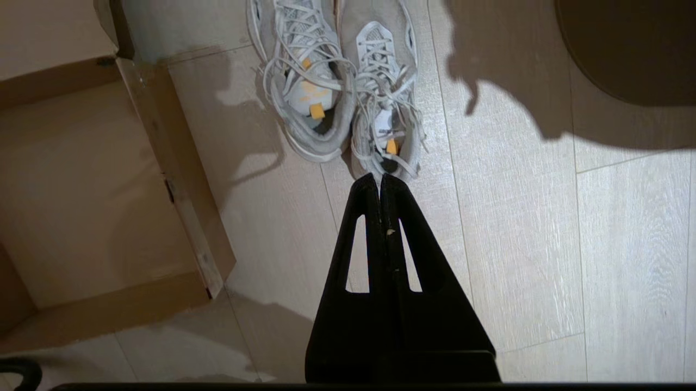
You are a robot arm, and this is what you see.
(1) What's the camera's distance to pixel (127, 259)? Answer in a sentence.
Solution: Looking through the camera, pixel (127, 259) is about 558 mm away.
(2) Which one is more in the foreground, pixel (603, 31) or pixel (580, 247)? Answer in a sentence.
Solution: Of the two, pixel (603, 31) and pixel (580, 247), the one nearest the camera is pixel (603, 31).
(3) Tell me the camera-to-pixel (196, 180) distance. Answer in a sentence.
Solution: The z-distance from the camera to pixel (196, 180) is 507 mm.
